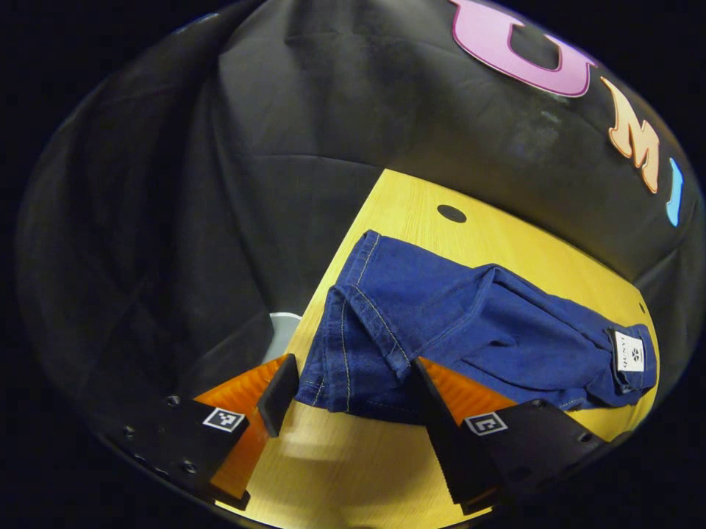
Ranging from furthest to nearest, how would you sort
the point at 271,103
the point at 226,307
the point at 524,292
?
the point at 226,307 → the point at 271,103 → the point at 524,292

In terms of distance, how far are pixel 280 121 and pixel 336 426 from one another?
53.1cm

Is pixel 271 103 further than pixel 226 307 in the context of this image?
No

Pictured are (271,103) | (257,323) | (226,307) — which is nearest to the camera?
(271,103)

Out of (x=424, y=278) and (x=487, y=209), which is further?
(x=487, y=209)

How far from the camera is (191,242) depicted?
41.5 cm

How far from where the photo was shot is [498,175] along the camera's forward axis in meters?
0.37

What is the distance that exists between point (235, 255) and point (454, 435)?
0.62m

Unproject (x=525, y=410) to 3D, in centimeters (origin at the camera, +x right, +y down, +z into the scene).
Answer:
(6.6, 6.3, 5.4)

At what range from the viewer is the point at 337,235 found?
0.59 m

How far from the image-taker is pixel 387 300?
0.18 metres

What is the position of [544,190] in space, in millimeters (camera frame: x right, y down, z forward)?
(399, -181, 348)

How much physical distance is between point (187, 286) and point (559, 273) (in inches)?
29.65

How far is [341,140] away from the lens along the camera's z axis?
0.41m

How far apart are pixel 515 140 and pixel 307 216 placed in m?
0.50

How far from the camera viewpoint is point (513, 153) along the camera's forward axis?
0.32 metres

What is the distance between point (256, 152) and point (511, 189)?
54.3 centimetres

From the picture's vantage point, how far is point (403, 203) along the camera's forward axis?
0.36m

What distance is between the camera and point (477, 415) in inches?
2.41

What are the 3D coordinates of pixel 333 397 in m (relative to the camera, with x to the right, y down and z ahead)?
(-0.013, 0.092, 0.123)

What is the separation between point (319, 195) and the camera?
1.652 ft

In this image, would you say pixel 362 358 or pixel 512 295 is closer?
pixel 362 358

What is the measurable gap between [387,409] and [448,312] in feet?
0.32
